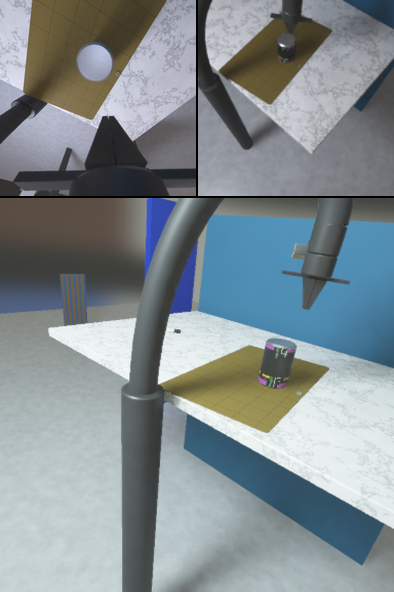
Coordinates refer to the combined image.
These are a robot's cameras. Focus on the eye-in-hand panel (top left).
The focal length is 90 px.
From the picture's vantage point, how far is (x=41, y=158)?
219.4cm

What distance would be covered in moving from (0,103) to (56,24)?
1.88 m

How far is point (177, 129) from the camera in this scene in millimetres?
1540

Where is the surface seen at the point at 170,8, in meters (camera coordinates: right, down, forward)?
(0.174, -0.214, 0.212)

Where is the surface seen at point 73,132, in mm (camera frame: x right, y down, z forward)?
(-451, 627, 1701)

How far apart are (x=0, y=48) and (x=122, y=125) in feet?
1.61

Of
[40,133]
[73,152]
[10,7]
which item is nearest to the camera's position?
[10,7]

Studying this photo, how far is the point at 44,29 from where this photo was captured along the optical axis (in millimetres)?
247

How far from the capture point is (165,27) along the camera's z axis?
0.23 metres

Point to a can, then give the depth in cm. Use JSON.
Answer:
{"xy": [95, 62], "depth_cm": 17.5}

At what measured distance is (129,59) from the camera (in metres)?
0.27

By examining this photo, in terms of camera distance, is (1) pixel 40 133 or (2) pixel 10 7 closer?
(2) pixel 10 7

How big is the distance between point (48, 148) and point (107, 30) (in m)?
2.41

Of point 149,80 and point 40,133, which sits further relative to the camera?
point 40,133

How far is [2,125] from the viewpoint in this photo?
0.26m

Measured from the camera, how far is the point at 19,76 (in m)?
0.32

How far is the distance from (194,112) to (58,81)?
6.407 feet

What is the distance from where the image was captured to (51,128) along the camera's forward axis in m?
1.68
